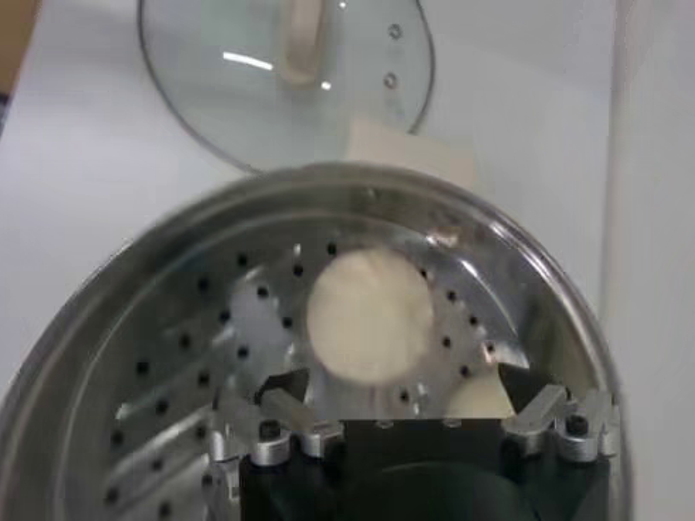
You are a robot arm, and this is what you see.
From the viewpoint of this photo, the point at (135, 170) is 41.9 cm away.
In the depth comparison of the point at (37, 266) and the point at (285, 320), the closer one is the point at (285, 320).
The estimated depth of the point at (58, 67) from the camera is 41.9 cm.
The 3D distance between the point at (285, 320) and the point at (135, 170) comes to 23.3 cm.
